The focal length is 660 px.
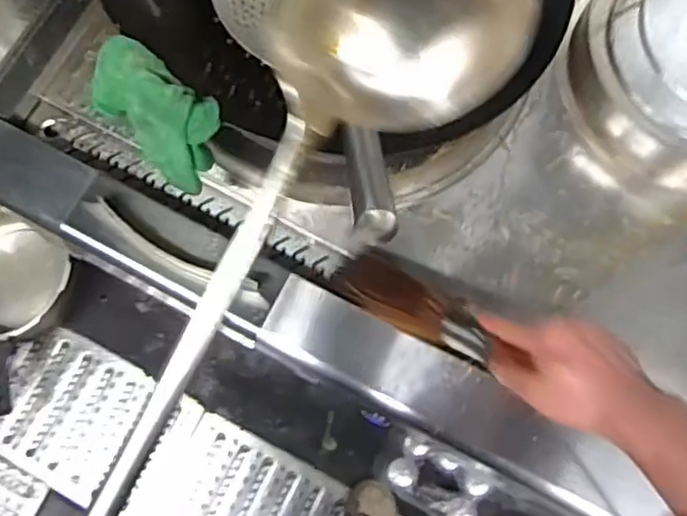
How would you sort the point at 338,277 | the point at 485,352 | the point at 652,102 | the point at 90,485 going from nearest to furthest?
the point at 485,352 < the point at 338,277 < the point at 652,102 < the point at 90,485

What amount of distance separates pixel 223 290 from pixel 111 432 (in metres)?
1.213

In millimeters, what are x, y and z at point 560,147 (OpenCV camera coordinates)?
(259, -136, 825)

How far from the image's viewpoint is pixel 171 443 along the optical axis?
1.419 metres

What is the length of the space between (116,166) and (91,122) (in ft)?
0.224

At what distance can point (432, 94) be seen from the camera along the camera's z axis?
0.402 meters

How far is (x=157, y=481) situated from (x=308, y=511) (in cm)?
33.2

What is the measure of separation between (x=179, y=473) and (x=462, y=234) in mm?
941

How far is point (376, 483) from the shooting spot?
1.454 metres

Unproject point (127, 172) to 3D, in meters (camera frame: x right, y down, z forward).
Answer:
(-0.259, -0.102, 0.761)

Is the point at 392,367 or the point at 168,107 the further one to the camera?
the point at 392,367

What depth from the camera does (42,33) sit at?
0.739 metres

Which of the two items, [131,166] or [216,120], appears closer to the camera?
[216,120]

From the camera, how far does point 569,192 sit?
32.34 inches

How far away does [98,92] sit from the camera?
0.564m

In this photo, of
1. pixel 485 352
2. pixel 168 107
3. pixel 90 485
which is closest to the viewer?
pixel 168 107

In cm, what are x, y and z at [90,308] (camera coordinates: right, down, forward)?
(-61.0, 12.0, 153.9)

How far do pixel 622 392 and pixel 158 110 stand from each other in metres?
0.411

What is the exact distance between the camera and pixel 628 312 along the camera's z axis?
30.92 inches

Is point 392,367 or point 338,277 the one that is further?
point 392,367

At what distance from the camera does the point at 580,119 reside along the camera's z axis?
2.744ft

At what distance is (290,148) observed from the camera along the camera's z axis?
370mm

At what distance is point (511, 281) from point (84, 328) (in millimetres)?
1103
